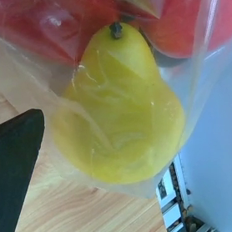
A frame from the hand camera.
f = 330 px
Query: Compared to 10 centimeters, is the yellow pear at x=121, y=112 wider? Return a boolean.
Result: False
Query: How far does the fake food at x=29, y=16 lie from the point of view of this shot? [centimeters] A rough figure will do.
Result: 15
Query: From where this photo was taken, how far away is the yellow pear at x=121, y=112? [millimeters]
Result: 154
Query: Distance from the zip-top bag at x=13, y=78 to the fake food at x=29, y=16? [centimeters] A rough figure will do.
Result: 7
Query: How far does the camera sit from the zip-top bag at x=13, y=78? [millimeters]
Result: 208
